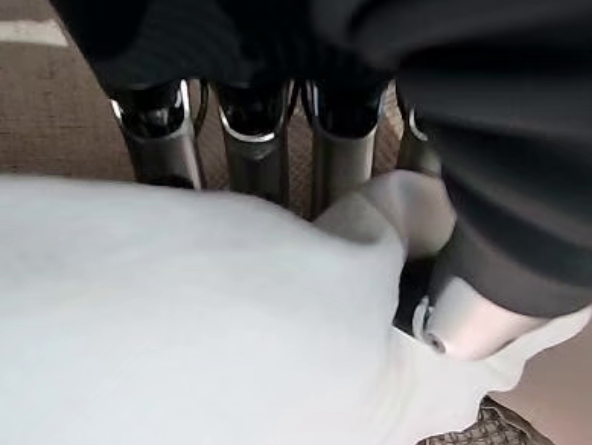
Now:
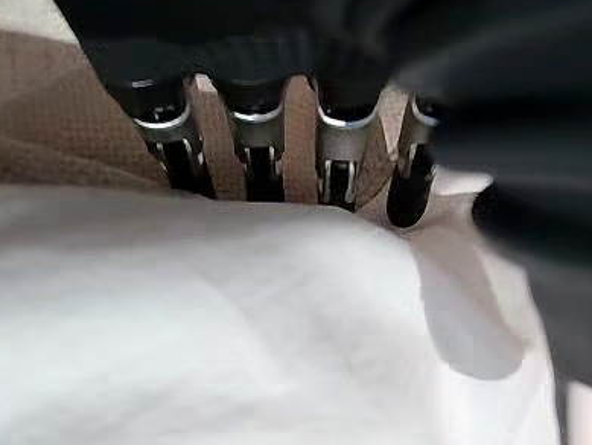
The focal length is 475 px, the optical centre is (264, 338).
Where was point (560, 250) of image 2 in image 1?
on the gripper
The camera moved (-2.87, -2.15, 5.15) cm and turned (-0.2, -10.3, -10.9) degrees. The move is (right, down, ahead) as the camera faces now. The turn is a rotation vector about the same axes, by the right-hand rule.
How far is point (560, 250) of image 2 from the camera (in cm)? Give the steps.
Same point in image 1: it moves with the camera, so can't triangulate
Depth ≈ 8.1 cm
